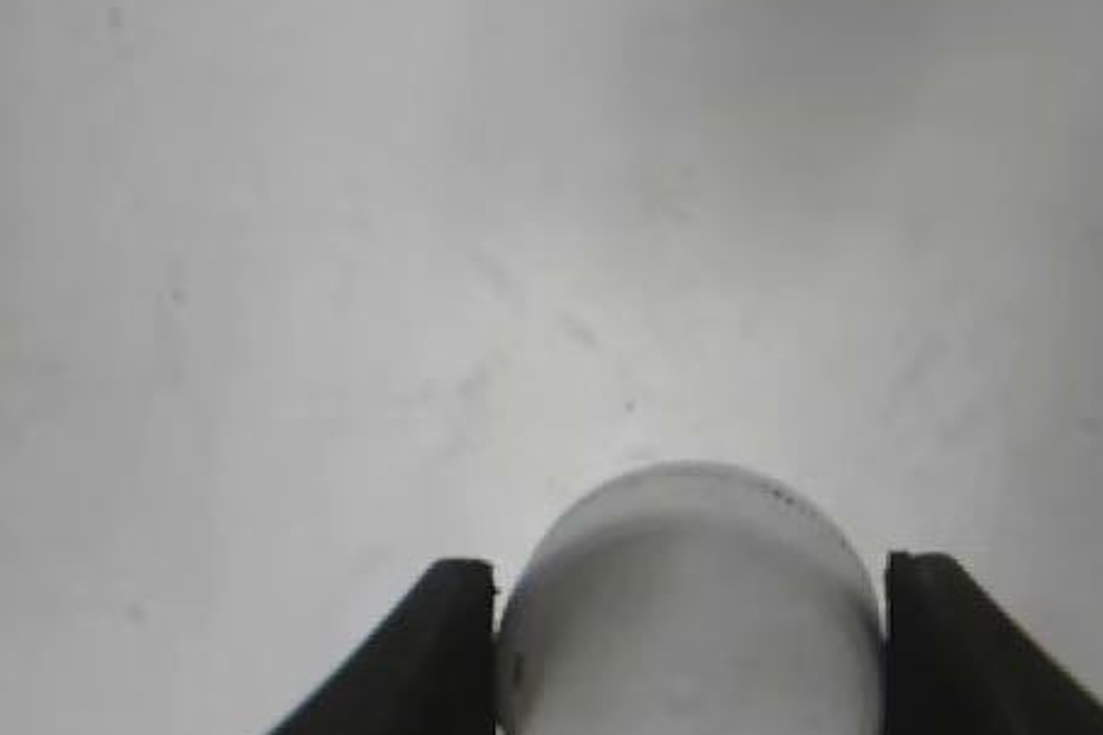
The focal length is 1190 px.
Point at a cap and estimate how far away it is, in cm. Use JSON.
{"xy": [689, 670], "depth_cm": 10.9}
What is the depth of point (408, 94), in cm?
22.3
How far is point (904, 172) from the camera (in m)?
0.22
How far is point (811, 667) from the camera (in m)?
0.11
